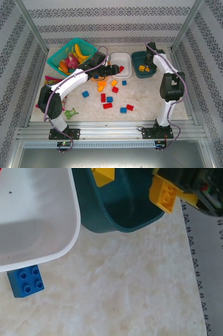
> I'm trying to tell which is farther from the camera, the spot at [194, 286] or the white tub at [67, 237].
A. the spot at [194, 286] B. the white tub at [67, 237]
A
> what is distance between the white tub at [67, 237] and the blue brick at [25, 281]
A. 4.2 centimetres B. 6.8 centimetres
B
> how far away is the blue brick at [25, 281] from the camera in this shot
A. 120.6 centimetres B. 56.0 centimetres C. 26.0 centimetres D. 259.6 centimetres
C
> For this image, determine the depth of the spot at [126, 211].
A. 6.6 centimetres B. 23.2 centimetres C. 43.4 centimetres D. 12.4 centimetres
C
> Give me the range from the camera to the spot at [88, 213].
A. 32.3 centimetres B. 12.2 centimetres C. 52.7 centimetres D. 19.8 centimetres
A
